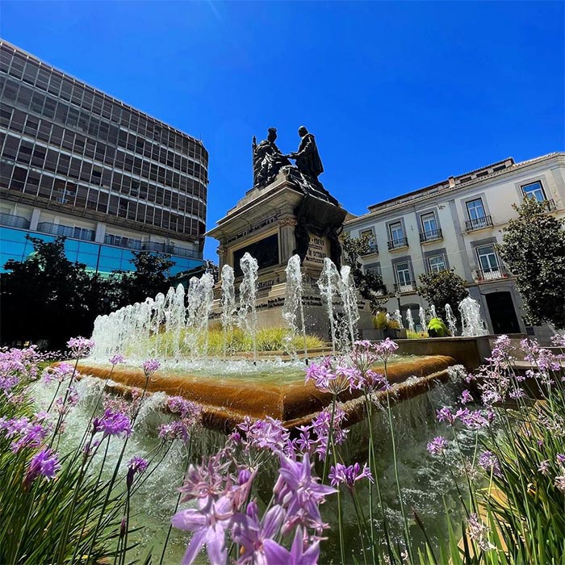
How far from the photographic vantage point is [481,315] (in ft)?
66.4

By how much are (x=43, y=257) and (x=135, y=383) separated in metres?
23.5

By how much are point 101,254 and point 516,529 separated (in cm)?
3720

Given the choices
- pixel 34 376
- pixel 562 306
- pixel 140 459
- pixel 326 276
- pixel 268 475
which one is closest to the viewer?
pixel 140 459

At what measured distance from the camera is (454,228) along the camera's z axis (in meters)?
22.8

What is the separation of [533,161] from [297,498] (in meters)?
27.6

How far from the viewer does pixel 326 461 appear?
0.89 metres

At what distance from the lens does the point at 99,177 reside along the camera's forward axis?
118ft

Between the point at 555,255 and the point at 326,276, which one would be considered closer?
the point at 326,276

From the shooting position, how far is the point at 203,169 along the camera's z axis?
47.9 m

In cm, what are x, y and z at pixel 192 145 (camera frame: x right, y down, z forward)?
(-1486, -2260, 4709)

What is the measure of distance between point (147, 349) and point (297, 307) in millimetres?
4588

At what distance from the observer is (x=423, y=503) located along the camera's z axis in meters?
2.01

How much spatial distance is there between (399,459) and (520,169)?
84.0ft

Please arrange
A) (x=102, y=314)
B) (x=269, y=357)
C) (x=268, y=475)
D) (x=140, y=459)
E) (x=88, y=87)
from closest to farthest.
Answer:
(x=140, y=459) → (x=268, y=475) → (x=269, y=357) → (x=102, y=314) → (x=88, y=87)

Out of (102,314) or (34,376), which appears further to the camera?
(102,314)

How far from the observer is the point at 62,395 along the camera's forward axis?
2.31m

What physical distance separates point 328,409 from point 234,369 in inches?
114

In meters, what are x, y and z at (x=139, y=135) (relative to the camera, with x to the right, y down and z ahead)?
(-20.60, -21.18, 41.00)

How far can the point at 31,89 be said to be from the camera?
32844 mm

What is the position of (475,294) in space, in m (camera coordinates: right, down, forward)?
(14.10, 0.86, 20.89)

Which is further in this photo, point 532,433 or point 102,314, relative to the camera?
point 102,314

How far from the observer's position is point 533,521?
134cm
